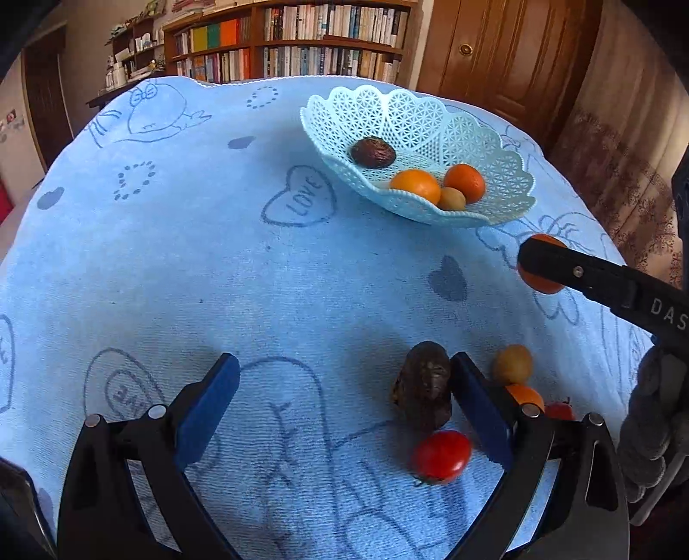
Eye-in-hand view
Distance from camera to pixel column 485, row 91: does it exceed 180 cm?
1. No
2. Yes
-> 1
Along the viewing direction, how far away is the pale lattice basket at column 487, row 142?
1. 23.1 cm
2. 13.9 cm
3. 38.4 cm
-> 1
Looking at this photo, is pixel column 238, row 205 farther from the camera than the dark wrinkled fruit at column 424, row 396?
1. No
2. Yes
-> 2
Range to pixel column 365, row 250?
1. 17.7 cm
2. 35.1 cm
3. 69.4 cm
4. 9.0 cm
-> 1
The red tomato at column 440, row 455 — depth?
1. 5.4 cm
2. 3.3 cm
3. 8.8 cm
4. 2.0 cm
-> 3
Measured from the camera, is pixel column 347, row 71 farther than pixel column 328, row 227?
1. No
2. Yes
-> 2
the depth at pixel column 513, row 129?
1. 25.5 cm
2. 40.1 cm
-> 2
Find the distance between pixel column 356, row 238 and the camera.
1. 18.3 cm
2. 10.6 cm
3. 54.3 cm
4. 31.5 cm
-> 1
